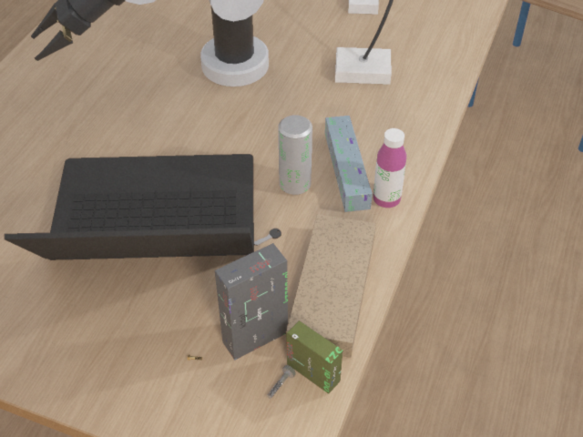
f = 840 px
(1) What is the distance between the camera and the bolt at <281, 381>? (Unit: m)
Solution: 1.14 m
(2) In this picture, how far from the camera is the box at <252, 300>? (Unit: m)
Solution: 1.10 m
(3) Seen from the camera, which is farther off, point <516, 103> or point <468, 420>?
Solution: Point <516, 103>
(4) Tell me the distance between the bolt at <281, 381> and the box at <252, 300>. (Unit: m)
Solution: 0.12 m
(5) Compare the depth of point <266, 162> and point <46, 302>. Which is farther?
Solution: Point <266, 162>
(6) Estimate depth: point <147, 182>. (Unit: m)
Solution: 1.39 m
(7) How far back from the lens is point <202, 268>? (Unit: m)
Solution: 1.28 m
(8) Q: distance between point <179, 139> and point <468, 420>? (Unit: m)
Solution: 0.98 m
